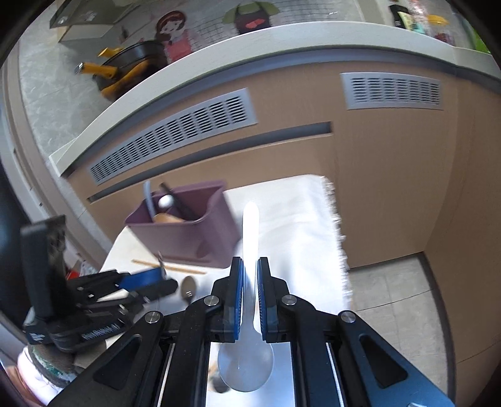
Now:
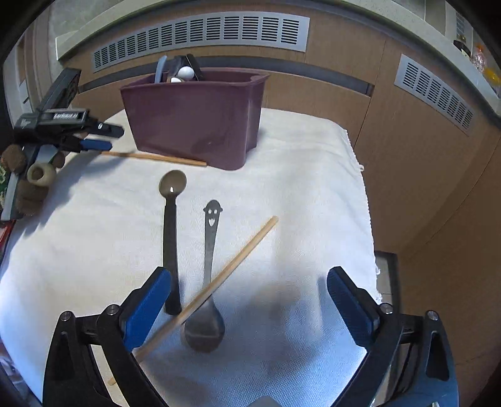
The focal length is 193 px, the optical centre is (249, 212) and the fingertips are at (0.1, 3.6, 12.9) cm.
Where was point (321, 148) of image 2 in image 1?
[294, 221]
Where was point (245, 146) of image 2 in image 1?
[228, 246]
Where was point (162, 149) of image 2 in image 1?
[175, 259]
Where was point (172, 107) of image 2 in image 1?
[167, 237]
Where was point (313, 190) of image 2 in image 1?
[290, 273]
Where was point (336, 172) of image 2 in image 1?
[308, 244]
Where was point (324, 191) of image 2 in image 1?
[299, 271]
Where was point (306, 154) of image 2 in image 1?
[282, 232]
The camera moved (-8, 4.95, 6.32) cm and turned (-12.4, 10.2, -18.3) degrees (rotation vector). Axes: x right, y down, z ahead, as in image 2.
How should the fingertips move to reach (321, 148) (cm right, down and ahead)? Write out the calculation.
In image 1: (294, 221)
Lens distortion: too large to triangulate
Estimated depth ~ 25.1 cm
Right of the camera ~ 10.3 cm
Down from the camera ~ -9.1 cm
From the fingertips = (right, down, depth) - fingertips = (10.3, -9.1, 25.1) - (0.1, 3.6, 12.9) = (10.2, -12.7, 12.2) cm
Between the fingers? no
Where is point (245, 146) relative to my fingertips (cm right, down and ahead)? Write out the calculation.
In image 1: (228, 246)
Lens distortion: small
Corrected for the turn = (228, 246) rotated by (12.4, -10.2, 18.3) degrees = (190, 191)
Disparity in x = 190 - 245 = -55 px
Pixels from centre = 190 - 249 = -59 px
Depth = (focal length * move right - pixels from centre * move ahead) / disparity = (193 * (-8) - (-59) * 6.32) / (-55) = (-1544 - (-372.88)) / (-55) = -1171.12 / (-55) = 21.3 cm
Right of the camera ~ -0.4 cm
Down from the camera ~ -7.6 cm
From the fingertips = (right, down, depth) - fingertips = (-0.4, -7.6, 21.3) - (0.1, 3.6, 12.9) = (-0.5, -11.2, 8.4) cm
Between the fingers? no
